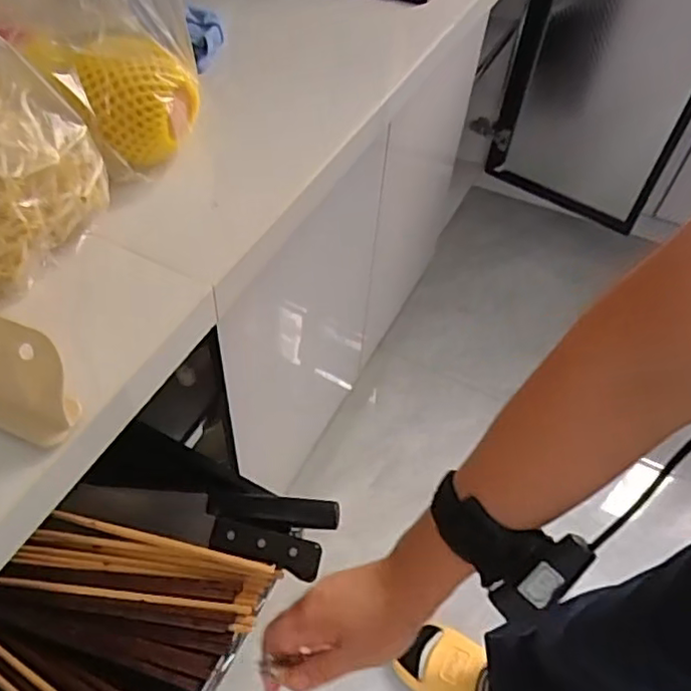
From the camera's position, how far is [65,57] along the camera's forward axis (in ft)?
1.51

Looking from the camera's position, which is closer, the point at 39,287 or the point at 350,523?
the point at 39,287

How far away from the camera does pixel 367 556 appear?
1157mm

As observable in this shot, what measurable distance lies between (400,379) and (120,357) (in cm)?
107.1

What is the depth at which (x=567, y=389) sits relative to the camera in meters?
0.39

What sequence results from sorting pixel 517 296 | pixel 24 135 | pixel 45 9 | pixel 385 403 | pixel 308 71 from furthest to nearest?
pixel 517 296 > pixel 385 403 > pixel 308 71 > pixel 45 9 > pixel 24 135

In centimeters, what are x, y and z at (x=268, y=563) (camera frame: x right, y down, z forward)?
(-6.8, 18.5, 53.6)

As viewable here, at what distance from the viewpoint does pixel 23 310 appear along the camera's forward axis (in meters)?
0.43

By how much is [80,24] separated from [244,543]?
456 millimetres

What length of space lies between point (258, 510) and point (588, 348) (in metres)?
0.33

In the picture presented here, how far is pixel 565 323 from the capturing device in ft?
5.18

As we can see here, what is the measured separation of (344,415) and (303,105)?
689 mm

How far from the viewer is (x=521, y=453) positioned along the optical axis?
16.11 inches

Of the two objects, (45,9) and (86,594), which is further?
(86,594)

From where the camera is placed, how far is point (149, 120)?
0.49 m

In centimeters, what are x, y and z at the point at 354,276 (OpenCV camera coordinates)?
(1.9, -20.8, 185.2)

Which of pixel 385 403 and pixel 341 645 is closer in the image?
pixel 341 645

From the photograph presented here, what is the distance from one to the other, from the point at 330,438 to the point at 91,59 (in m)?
0.98

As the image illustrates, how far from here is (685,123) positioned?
4.496 feet

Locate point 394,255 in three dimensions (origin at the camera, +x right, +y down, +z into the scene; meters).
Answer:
(0.139, -0.273, 1.876)

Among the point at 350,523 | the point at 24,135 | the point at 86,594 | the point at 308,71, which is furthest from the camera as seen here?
the point at 350,523

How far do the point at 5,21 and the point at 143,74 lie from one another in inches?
4.64

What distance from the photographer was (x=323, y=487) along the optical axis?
1.25 m
